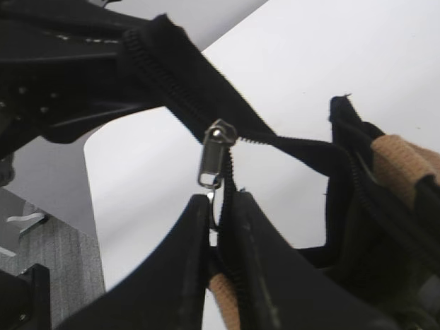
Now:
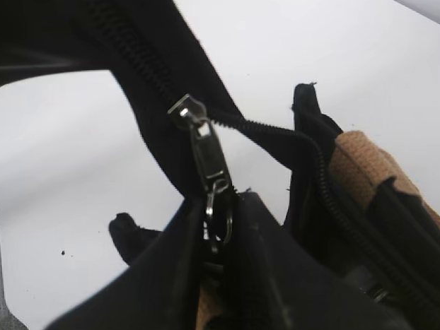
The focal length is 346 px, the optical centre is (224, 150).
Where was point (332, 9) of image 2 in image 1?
[389, 14]
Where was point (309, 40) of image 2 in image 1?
[367, 49]
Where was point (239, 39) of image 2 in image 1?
[296, 60]
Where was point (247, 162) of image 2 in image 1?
[313, 178]
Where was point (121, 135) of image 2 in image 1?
[195, 163]
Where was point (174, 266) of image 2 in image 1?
on the gripper
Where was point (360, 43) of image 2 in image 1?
[423, 43]
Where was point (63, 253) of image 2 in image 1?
hidden
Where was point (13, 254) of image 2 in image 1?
[114, 277]
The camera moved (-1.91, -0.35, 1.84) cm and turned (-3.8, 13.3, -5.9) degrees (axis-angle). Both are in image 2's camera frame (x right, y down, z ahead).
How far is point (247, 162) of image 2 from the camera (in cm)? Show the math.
Match in image 1: (313, 178)
Lens distortion: small
With the camera's turn undone = (313, 178) rotated by (3.8, -13.3, 5.9) degrees = (229, 159)
Parallax in x = 229 - 247 = -18 px
Pixels from centre = 229 - 224 = 5 px
Depth = (focal length × move right - pixels from centre × move ahead) / parallax = (346 × (-1.91) - 5 × 1.84) / (-18) = (-660.86 - 9.2) / (-18) = -670.06 / (-18) = 37.2 cm
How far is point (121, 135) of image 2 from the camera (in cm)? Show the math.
Match in image 1: (195, 163)
Lens distortion: small
With the camera's turn undone = (195, 163) rotated by (3.8, -13.3, 5.9) degrees = (111, 133)
Parallax in x = 111 - 121 = -10 px
Pixels from centre = 111 - 224 = -113 px
Depth = (focal length × move right - pixels from centre × move ahead) / parallax = (346 × (-1.91) - (-113) × 1.84) / (-10) = (-660.86 - (-207.92)) / (-10) = -452.94 / (-10) = 45.3 cm
